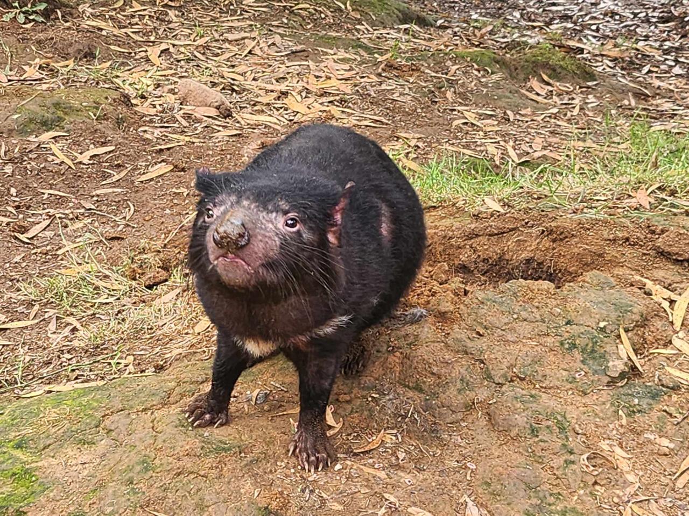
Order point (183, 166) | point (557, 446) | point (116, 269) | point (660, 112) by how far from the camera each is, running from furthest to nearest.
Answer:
point (660, 112) → point (183, 166) → point (116, 269) → point (557, 446)

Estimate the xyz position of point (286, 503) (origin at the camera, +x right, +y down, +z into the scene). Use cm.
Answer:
(-18, 78, 228)

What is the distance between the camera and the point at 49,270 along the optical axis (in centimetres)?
394

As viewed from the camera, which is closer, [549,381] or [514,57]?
[549,381]

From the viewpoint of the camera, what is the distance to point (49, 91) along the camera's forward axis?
17.2ft

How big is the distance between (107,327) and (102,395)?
2.47ft

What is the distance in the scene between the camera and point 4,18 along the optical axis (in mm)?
5914

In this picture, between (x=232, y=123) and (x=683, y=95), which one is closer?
(x=232, y=123)

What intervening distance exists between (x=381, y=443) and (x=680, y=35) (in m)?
7.38

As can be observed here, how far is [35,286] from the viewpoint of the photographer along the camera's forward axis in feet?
12.6

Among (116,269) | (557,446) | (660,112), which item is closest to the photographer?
(557,446)

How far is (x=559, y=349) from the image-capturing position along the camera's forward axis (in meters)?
2.91

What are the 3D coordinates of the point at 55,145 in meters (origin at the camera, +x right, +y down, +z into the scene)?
(-1.94, -0.75, 4.85)

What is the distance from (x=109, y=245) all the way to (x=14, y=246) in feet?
1.71

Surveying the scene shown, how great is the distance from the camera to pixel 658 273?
3.32m

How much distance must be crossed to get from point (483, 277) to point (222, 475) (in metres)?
1.83

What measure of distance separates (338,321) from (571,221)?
6.16ft

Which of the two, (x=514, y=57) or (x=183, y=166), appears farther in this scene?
(x=514, y=57)

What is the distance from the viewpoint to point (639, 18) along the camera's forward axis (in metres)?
8.63

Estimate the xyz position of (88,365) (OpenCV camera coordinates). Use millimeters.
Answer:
(-1166, 492, 3287)

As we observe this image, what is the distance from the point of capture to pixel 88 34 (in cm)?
608

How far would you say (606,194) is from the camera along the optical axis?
410cm

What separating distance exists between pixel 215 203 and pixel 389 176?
113 centimetres
